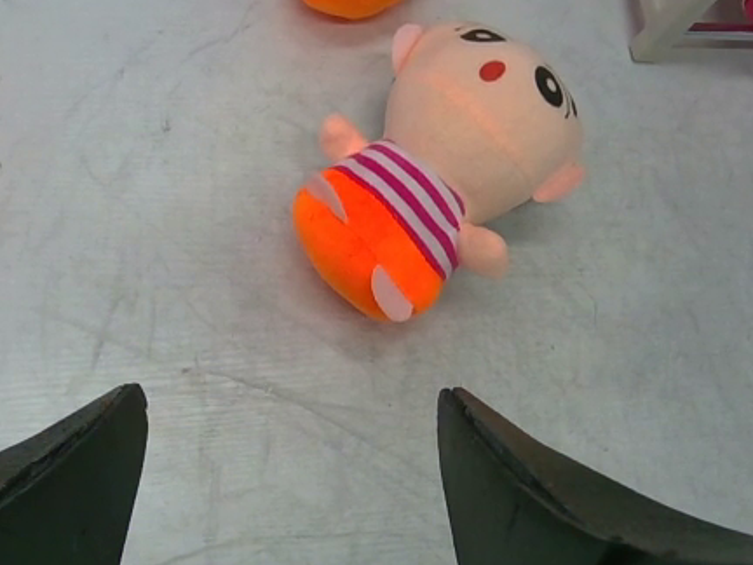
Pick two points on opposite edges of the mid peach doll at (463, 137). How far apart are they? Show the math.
Physical size ≈ 15.6 cm
Edge pixels: (333, 289), (537, 52)
Size in the image = sqrt((537 - 333)^2 + (289 - 52)^2) = 313 px
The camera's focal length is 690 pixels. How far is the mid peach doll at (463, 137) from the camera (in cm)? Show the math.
Depth = focal length * physical size / size in the image = 690 * 15.6 / 313 = 34.4 cm
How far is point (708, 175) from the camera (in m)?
0.45
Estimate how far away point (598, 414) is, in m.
0.40
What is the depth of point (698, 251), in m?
0.43
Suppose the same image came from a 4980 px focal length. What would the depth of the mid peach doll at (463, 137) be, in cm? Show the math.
Depth = focal length * physical size / size in the image = 4980 * 15.6 / 313 = 248.2 cm
